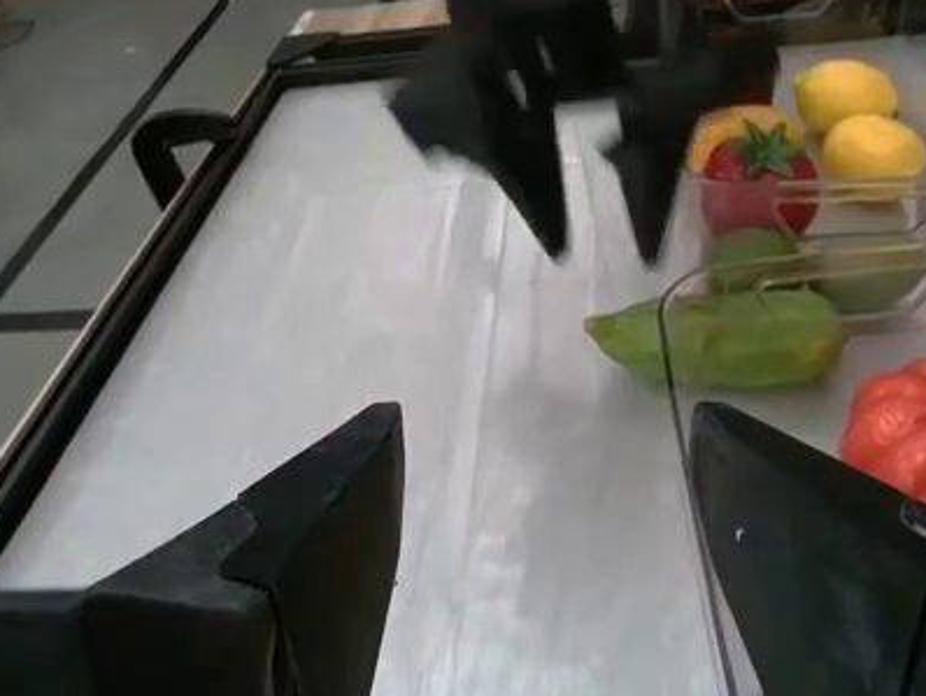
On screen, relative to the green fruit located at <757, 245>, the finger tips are lower.
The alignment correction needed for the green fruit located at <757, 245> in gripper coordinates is 14 cm to the right and 5 cm down.
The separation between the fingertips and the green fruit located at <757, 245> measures 32 cm.
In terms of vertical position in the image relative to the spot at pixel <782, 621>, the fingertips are further up.
